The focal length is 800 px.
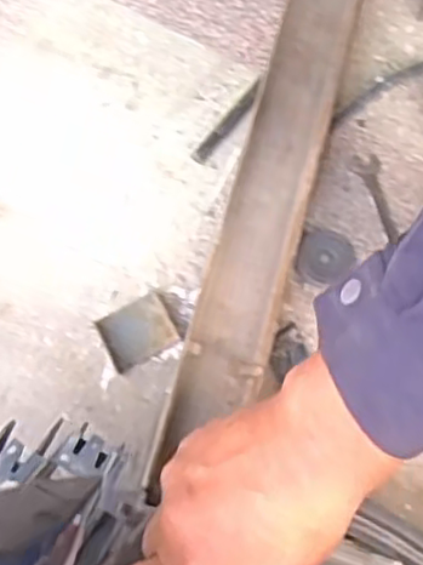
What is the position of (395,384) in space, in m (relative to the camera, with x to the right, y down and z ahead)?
(0.084, 0.046, 0.375)

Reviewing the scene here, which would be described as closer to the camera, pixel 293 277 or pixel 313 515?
pixel 313 515

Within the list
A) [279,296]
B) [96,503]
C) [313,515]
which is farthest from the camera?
[279,296]

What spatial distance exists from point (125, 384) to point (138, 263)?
0.589ft

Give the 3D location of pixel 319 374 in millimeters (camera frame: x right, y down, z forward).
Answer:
(54, 45, 412)

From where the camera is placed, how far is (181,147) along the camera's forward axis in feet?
4.10

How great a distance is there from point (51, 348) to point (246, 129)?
0.45 metres

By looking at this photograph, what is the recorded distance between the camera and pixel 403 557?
2.307 feet

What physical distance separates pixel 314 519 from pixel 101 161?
918 millimetres

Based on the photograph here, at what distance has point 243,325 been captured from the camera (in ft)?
3.92

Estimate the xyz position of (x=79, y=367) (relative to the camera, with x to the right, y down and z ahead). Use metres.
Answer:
(-0.191, 0.121, 1.184)

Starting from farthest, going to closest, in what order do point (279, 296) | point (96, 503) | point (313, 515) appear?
point (279, 296)
point (96, 503)
point (313, 515)

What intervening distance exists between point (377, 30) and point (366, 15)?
0.108ft

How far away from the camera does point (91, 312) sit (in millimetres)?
1206

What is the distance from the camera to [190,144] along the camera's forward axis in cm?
125.1

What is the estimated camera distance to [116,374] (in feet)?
3.90

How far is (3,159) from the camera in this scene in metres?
1.24

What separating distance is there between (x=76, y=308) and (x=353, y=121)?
533 millimetres

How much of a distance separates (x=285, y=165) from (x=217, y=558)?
89.9 centimetres

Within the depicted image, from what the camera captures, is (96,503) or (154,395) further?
(154,395)

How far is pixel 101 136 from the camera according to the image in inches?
49.42

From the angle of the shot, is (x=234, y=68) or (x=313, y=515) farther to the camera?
(x=234, y=68)

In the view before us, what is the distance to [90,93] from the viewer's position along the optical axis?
1.27m
